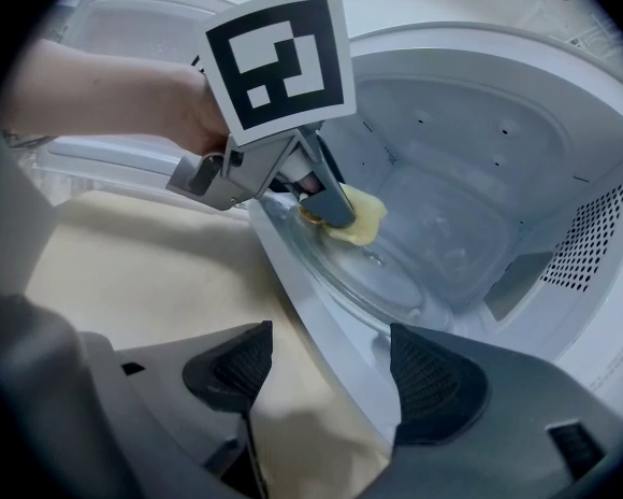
Operator: Work out how far the spot at pixel x=290, y=354 is from the camera's viewpoint. (in m)
Robot: 0.116
Operator: which of the spot at pixel x=389, y=246 and the spot at pixel x=326, y=353 does the camera see from farther away
Robot: spot at pixel x=389, y=246
Operator: distance the spot at pixel x=288, y=367 and the spot at pixel x=290, y=354
(in m)
Robot: 0.011
Operator: From where this photo was taken, how far away is the spot at pixel x=396, y=217? (in m)
Robot: 0.310
Operator: How far is the spot at pixel x=198, y=307 from me, looking through this camera? (in m)
Robot: 0.115
Operator: So how far is the spot at pixel x=389, y=246 from the spot at pixel x=352, y=134? (in m)
Robot: 0.218
Operator: Give me the depth of the spot at pixel x=352, y=134. (in m)
Robot: 0.233
Operator: Can you tell how far the spot at pixel x=288, y=367 is from the camera? (in m)
Robot: 0.107
